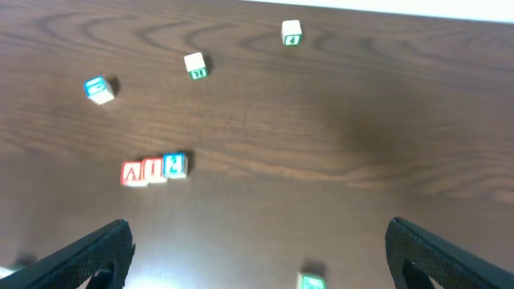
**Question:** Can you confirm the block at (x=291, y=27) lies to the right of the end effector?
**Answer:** Yes.

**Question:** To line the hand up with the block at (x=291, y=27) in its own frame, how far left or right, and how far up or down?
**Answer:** 2.5 inches right, 2.6 inches up.

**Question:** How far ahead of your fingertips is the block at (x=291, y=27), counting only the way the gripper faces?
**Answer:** 16.9 inches.

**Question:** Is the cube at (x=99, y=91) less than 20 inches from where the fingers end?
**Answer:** Yes.

